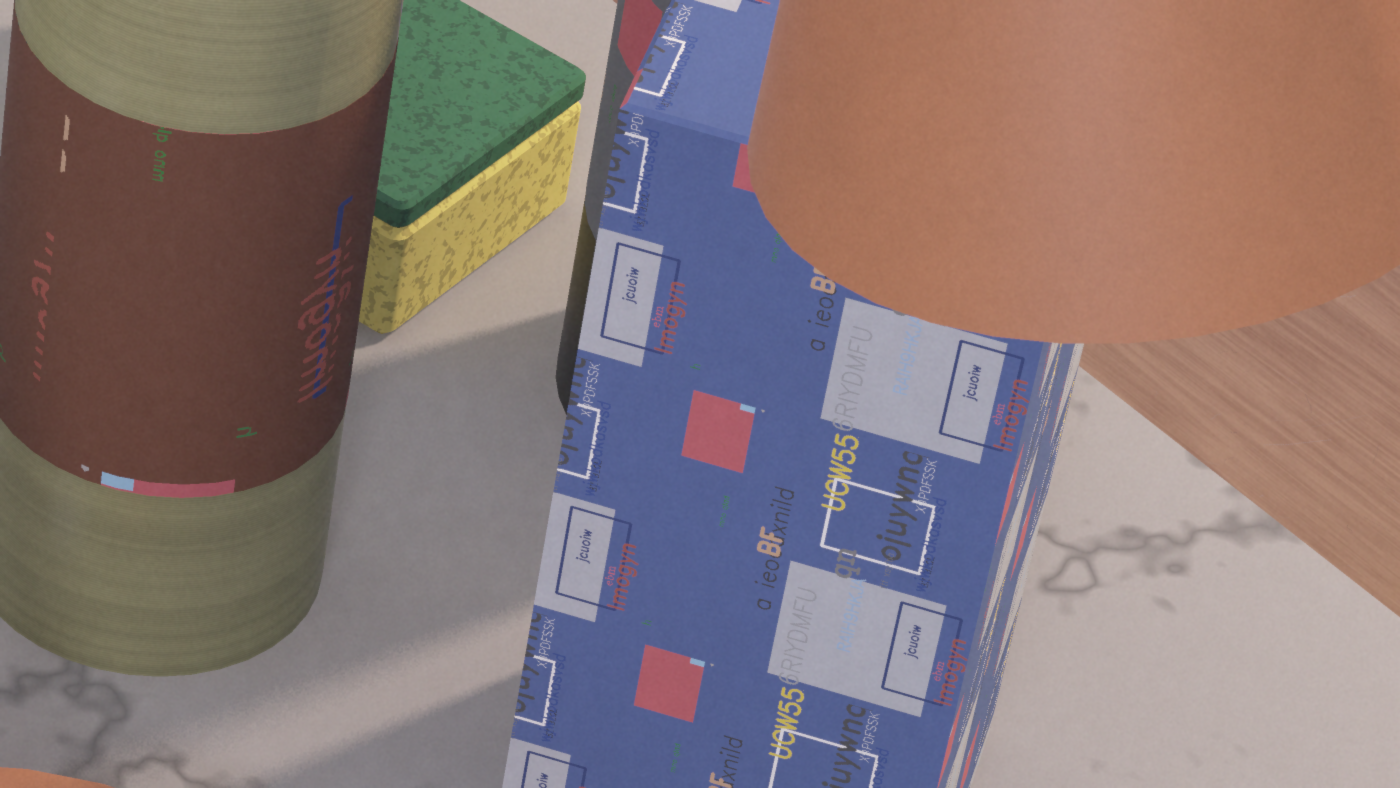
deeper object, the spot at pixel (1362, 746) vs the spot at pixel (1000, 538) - the spot at pixel (1362, 746)
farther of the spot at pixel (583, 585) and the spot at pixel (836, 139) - the spot at pixel (583, 585)
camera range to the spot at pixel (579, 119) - 1125 mm
